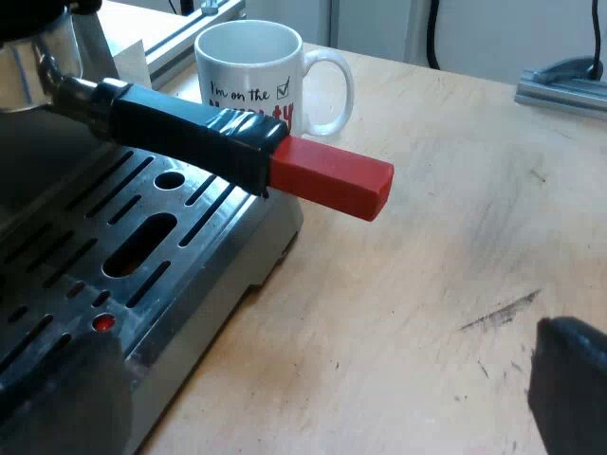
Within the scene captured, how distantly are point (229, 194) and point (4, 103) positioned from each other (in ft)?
0.470

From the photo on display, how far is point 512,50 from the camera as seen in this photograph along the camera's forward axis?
4.109 ft

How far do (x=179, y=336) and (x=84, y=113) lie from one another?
0.115 m

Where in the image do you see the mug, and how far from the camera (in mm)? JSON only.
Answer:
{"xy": [237, 95], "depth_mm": 422}

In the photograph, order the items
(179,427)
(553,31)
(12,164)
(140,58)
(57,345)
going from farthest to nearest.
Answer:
(553,31) > (140,58) > (12,164) > (179,427) > (57,345)

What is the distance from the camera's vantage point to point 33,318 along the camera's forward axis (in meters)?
0.283

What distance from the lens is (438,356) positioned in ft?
1.118

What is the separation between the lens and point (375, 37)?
4.206 ft

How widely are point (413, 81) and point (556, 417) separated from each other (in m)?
0.529

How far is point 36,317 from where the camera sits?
0.933 ft

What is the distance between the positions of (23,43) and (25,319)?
0.131m

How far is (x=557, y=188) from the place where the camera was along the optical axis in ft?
1.528

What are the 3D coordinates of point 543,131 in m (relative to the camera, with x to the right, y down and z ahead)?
(0.212, -0.101, 0.528)

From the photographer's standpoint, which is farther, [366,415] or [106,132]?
[366,415]

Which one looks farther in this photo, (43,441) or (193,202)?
(193,202)

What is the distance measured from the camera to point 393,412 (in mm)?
312

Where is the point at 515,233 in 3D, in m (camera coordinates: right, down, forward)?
(0.150, -0.006, 0.424)

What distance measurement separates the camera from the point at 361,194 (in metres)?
0.213
